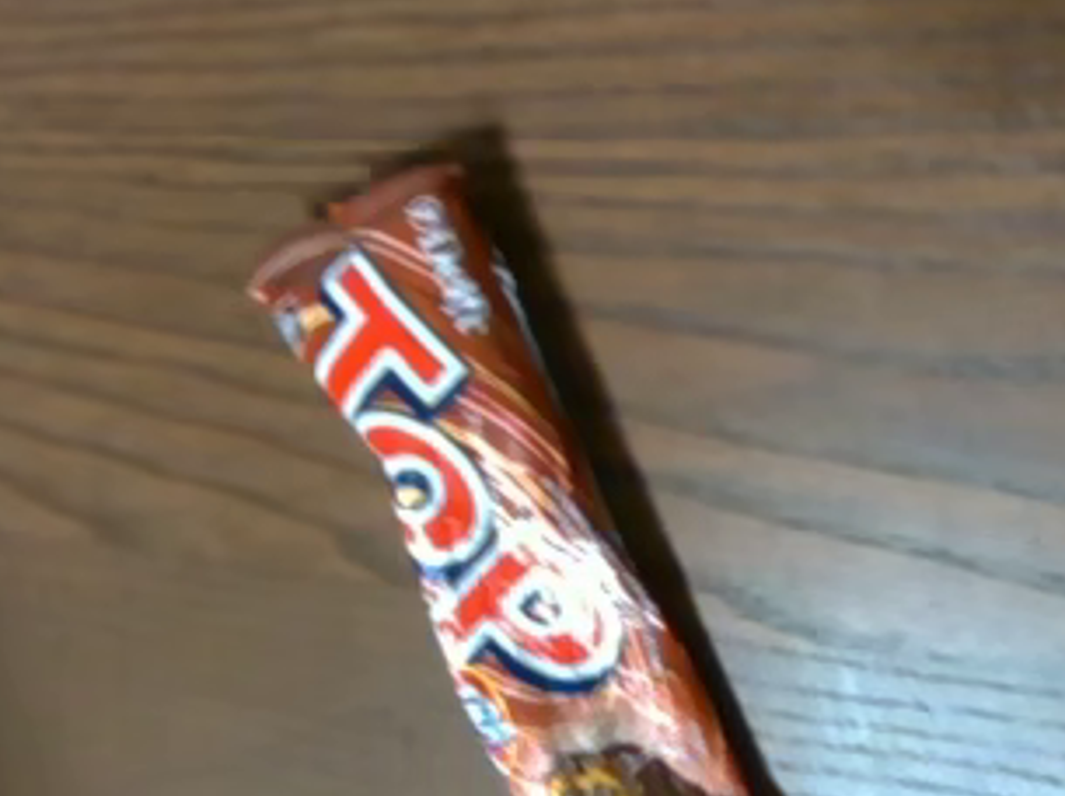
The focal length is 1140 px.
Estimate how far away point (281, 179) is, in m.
0.233
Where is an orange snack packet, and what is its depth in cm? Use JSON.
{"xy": [382, 284], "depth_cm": 20.0}
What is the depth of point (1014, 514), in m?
0.188
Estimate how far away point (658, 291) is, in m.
0.204
